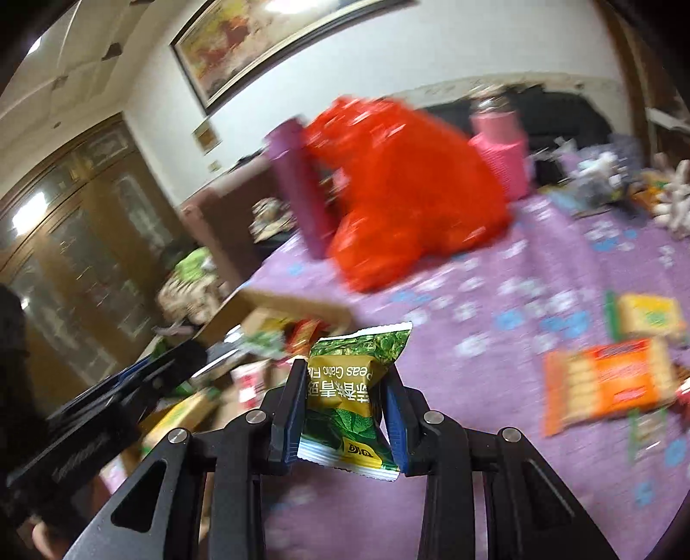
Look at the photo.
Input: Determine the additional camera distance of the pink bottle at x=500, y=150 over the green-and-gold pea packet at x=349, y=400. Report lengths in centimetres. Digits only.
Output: 19.8
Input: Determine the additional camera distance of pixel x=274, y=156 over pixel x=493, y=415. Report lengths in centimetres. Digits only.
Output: 18.6
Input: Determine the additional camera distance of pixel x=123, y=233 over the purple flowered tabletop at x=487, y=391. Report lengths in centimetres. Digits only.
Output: 202.9
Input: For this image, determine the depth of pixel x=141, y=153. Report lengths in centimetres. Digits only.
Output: 222.1
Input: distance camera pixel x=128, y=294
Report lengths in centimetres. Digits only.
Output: 230.9
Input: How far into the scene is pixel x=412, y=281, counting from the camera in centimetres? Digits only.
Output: 30.1
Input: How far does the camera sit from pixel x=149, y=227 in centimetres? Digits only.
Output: 249.9
